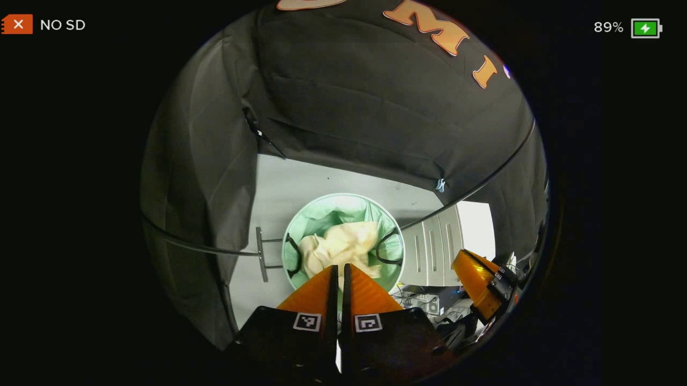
**Question:** 300 centimeters — is pixel 360,194 closer than that to the camera? (yes/no)
**Answer:** Yes.

**Question:** depth of pixel 423,249
Answer in centimeters. Leave out the unit.
**Answer:** 71.1

**Question:** From this vantage point, how far off is pixel 243,283 in centimeters? Leave out the unit.
**Answer:** 71.9

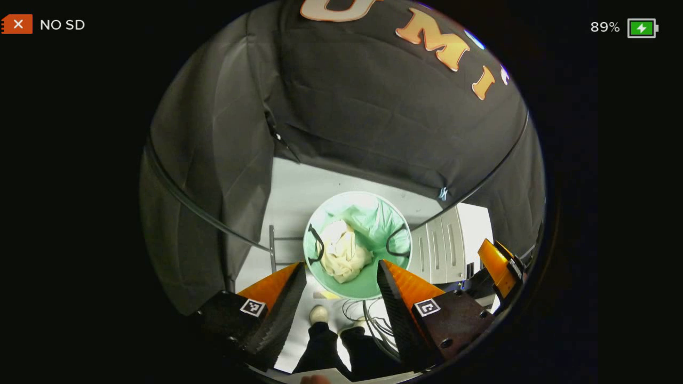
**Question:** 100 centimeters — is pixel 437,265 closer than that to the camera? (yes/no)
**Answer:** Yes.

**Question:** depth of pixel 282,118
Answer in centimeters. Leave out the unit.
**Answer:** 89.7

**Question:** From this vantage point, how far off is pixel 311,121 in centimeters? Leave out the unit.
**Answer:** 90.2

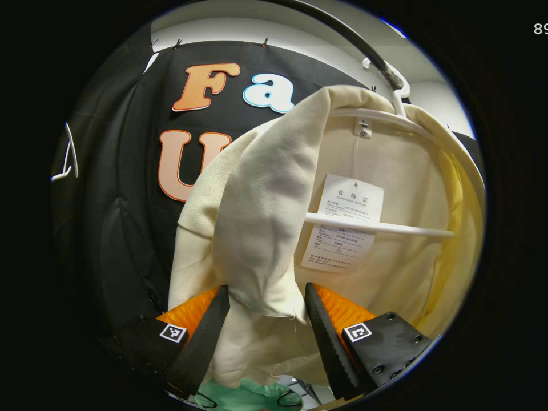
**Question:** 100 centimeters — is pixel 272,84 closer than that to the camera? (yes/no)
**Answer:** Yes.

**Question:** depth of pixel 245,198
Answer in centimeters. Leave out the unit.
**Answer:** 10.9

**Question:** From this vantage point, how far off is pixel 328,327 in centimeters? Leave out the unit.
**Answer:** 7.7

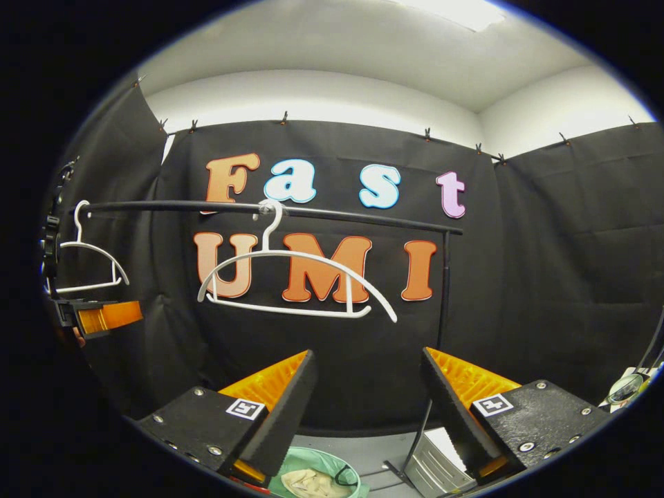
**Question:** 200 centimeters — is pixel 532,308 closer than that to the camera? (yes/no)
**Answer:** Yes.

**Question:** depth of pixel 496,207
Answer in centimeters. Leave out the unit.
**Answer:** 101.7

**Question:** From this vantage point, how far off is pixel 413,146 in centimeters? Leave out the unit.
**Answer:** 103.0

